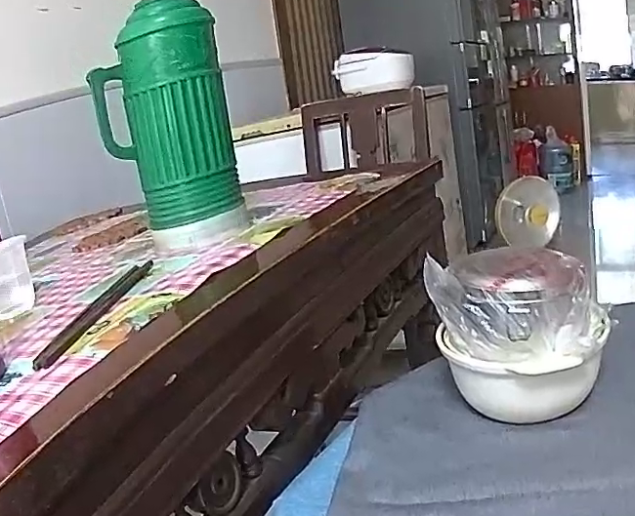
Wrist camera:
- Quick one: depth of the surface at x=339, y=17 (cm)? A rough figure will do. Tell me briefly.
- The depth of the surface at x=339, y=17 is 299 cm.
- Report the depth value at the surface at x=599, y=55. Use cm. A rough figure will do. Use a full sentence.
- The camera sees the surface at x=599, y=55 at a depth of 429 cm.
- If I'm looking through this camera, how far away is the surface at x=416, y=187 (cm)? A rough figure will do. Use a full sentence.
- The distance from the camera to the surface at x=416, y=187 is 92 cm.
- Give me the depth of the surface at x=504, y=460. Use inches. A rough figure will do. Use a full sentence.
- The distance from the camera to the surface at x=504, y=460 is 20 in.
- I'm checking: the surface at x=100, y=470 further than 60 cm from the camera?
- no
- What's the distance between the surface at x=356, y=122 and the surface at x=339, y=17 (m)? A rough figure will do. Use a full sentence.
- The actual distance between the surface at x=356, y=122 and the surface at x=339, y=17 is close to 1.55 m.
